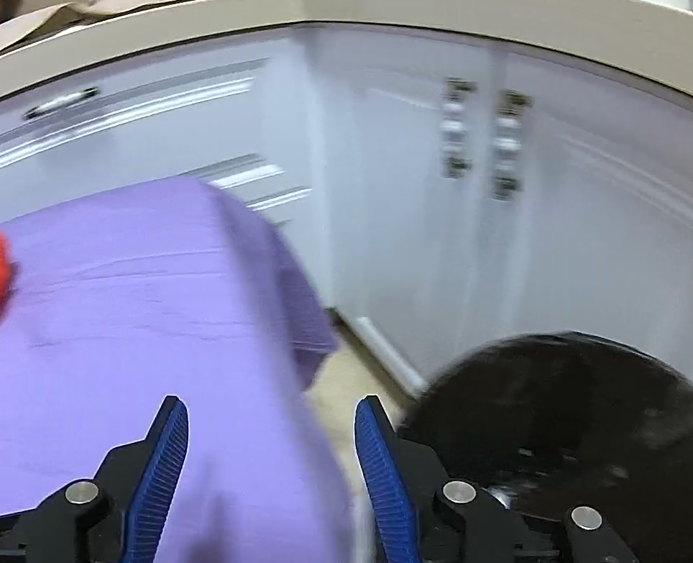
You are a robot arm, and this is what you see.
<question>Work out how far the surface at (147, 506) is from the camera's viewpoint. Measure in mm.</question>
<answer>73 millimetres</answer>
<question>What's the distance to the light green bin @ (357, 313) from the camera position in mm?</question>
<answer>I can't tell, because I don't see any light green bin.</answer>
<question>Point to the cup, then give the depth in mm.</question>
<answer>I can't see the cup here.</answer>
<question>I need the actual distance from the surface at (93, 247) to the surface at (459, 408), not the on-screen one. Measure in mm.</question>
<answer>297 millimetres</answer>
